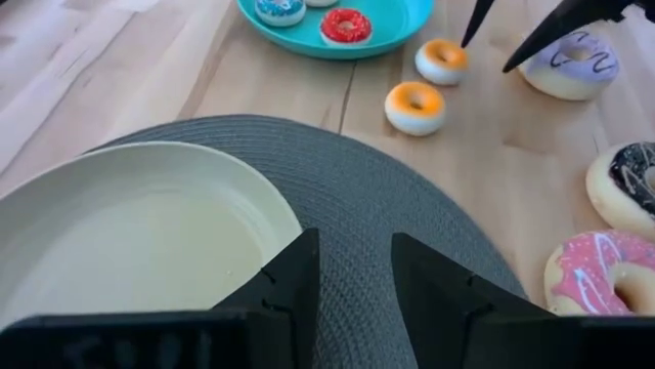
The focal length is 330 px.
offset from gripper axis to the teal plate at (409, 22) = Right 7.4 centimetres, then up 10.2 centimetres
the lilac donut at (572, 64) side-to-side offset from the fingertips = Right 20.6 centimetres
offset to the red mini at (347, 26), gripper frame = Right 0.5 centimetres, then up 9.3 centimetres, then forward 25.8 centimetres
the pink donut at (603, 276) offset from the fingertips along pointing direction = 6.7 centimetres
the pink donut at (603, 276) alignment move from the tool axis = Right 14.9 centimetres, then down 5.9 centimetres
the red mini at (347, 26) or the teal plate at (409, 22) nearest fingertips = The red mini
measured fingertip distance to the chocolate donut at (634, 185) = 23.0 centimetres
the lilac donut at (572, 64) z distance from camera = 29.4 centimetres
